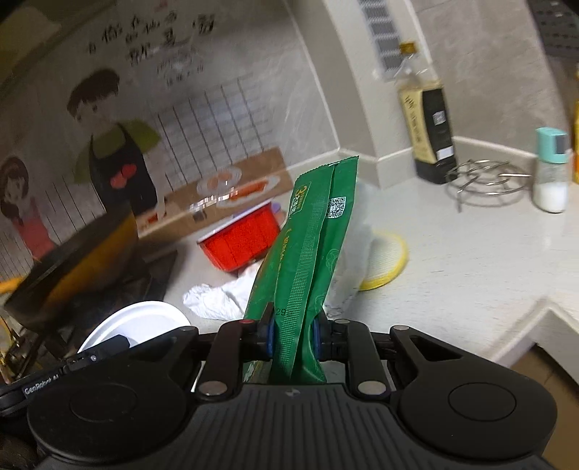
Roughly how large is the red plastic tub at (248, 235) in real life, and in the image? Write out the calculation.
Real span ≈ 10.1 cm
Edge pixels: (210, 259), (275, 219)
Span in the image = √((275 - 210)² + (259 - 219)²) = 76 px
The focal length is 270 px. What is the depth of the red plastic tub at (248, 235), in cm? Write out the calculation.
Depth = focal length · real span / span in the image = 270 · 10.1 / 76 = 35.9 cm
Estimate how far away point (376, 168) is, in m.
0.489
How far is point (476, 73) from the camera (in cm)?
32.5
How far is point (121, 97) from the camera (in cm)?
48.3
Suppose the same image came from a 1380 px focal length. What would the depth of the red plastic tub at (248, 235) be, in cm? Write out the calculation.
Depth = focal length · real span / span in the image = 1380 · 10.1 / 76 = 183.4 cm
